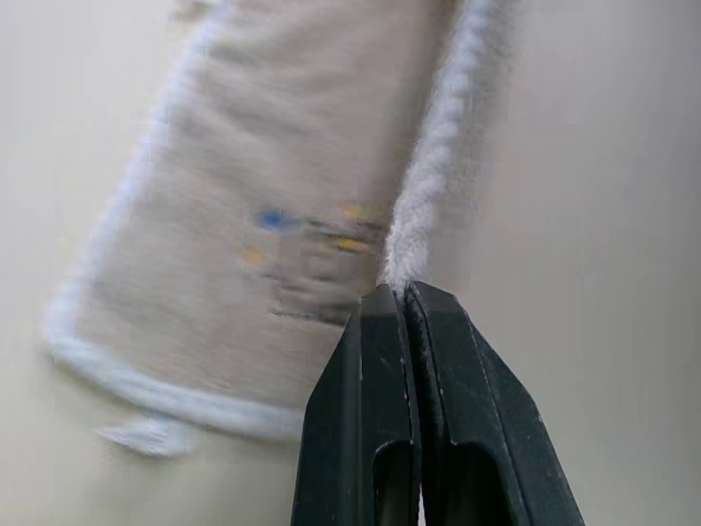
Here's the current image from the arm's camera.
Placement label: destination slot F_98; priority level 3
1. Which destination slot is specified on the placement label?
Slot F_98
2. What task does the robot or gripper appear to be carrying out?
It appears to be grasping a piece of cloth by its edge, possibly to move or fold it.
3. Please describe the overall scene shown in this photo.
A black two-fingered gripper is closed on the pale edge of a piece of fabric. The fabric is beige with a whitish border and a small multicoloured design, and it lies over a plain, light-coloured surface. Much of the view is blurred.
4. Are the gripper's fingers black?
Yes, they are black.
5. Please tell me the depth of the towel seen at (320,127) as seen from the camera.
Roughly 8.2 inches.
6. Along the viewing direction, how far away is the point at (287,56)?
Maybe 9.2 inches.
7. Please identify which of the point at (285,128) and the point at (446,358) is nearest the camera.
Closer: the point at (446,358)
